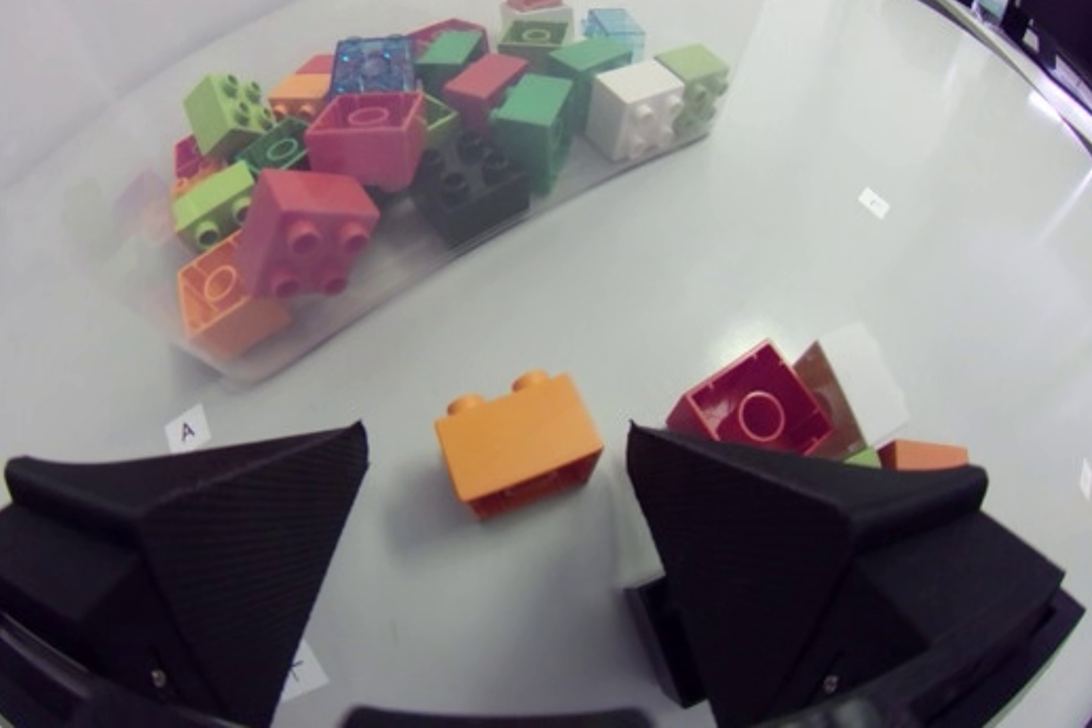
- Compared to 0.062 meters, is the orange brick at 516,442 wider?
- no
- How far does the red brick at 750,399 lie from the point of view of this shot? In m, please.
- about 0.105 meters
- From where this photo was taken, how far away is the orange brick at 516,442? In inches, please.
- about 3.8 inches
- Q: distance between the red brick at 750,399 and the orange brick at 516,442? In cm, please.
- about 6.0 centimeters
